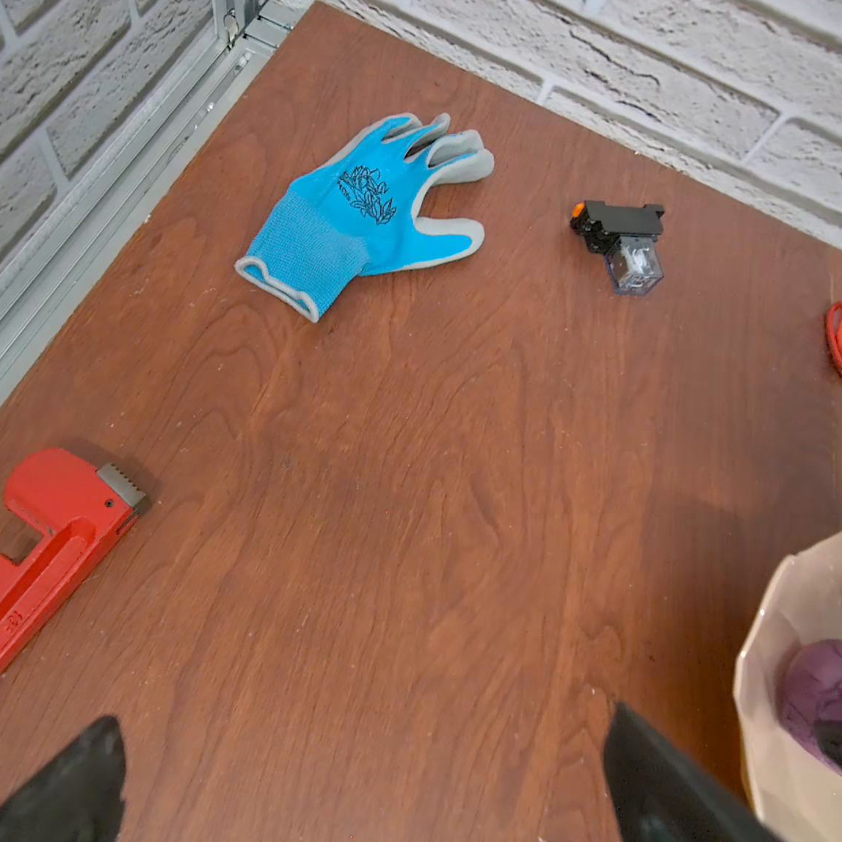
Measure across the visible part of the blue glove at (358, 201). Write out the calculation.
Physical size: about 9.5 cm
Edges: (338, 153), (389, 272)
Size in the image = sqrt((389 - 338)^2 + (272 - 153)^2) = 129 px
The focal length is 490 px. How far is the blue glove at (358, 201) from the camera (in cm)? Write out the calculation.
Distance = focal length * physical size / size in the image = 490 * 9.5 / 129 = 36.1 cm
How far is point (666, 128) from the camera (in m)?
0.449
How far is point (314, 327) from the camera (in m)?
0.329
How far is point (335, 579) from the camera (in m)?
0.274
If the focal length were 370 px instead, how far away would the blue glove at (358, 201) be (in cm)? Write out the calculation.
Distance = focal length * physical size / size in the image = 370 * 9.5 / 129 = 27.2 cm
